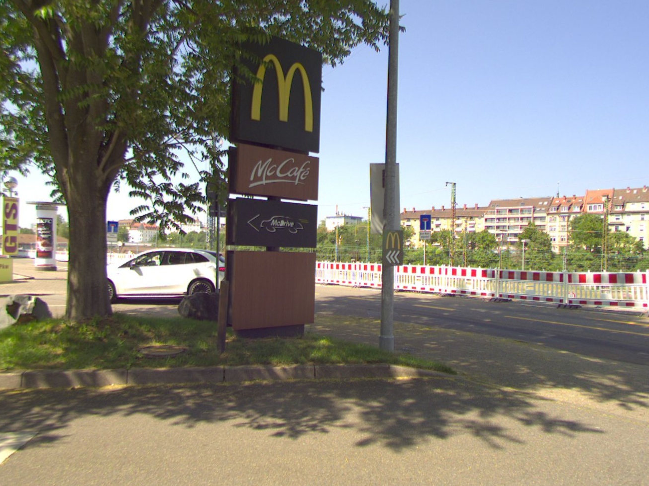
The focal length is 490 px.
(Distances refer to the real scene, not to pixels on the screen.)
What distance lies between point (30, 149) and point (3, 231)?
17294mm

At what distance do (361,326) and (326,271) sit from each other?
12.9 meters

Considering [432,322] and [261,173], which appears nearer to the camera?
[261,173]

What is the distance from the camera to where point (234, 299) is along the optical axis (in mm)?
6888

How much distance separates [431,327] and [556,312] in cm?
512

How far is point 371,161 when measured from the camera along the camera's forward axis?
709 centimetres

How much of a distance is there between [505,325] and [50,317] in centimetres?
929

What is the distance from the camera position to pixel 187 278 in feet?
48.8

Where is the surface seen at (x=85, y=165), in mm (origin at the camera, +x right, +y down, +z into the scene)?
(-3204, -998, 6510)

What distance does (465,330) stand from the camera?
10189 millimetres

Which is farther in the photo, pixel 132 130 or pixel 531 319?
pixel 531 319

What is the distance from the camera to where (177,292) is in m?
14.9

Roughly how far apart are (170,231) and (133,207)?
677 millimetres

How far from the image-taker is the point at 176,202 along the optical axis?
313 inches

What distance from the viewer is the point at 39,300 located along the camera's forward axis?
7750 millimetres

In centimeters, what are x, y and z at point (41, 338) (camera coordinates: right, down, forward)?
(-360, 117, 611)

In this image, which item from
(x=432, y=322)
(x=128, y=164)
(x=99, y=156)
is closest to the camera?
(x=99, y=156)

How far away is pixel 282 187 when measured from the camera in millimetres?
7371

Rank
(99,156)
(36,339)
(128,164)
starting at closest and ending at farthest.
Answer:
(36,339), (99,156), (128,164)

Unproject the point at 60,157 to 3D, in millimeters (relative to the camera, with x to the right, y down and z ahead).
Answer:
(-3598, -1126, 6613)

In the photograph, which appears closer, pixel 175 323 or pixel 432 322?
pixel 175 323

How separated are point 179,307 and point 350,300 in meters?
8.05

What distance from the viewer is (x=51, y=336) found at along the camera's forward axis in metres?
6.21
